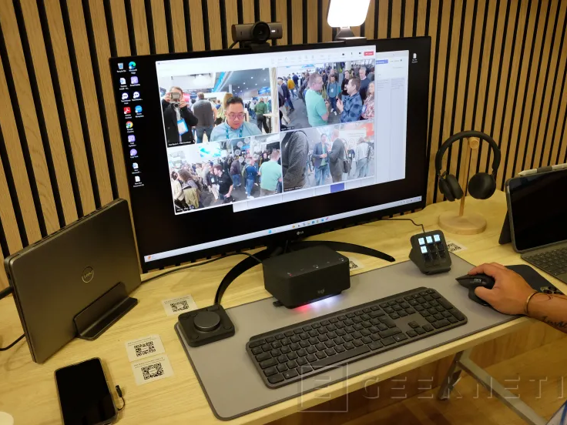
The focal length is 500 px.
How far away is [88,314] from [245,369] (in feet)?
1.32

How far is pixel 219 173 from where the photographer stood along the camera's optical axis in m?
1.22

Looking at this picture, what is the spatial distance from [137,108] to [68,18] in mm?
309

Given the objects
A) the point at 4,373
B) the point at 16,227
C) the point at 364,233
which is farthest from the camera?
the point at 364,233

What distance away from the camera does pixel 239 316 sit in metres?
1.19

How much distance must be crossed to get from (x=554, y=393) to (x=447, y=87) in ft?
4.44

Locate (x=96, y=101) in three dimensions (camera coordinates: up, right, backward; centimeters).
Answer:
(28, -47, -129)

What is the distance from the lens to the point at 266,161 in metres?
1.27

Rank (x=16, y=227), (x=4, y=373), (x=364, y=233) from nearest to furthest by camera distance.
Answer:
1. (x=4, y=373)
2. (x=16, y=227)
3. (x=364, y=233)

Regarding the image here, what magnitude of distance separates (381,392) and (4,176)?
157cm

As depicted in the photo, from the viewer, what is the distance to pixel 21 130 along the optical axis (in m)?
1.24

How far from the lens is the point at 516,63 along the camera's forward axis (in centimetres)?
183

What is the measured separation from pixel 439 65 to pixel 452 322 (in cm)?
94

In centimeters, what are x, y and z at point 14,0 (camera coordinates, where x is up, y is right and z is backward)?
(48, -61, -115)

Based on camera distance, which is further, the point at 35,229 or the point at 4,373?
the point at 35,229

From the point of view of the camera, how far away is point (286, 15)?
56.2 inches

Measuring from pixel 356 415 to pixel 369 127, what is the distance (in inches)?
48.8

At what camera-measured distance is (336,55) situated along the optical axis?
4.16ft

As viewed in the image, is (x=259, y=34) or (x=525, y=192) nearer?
(x=259, y=34)

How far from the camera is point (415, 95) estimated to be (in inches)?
55.6

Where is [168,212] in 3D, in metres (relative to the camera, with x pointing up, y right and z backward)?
(0.00, -0.28, -1.21)

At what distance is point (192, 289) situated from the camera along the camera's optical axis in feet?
4.31

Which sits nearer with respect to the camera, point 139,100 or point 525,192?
point 139,100
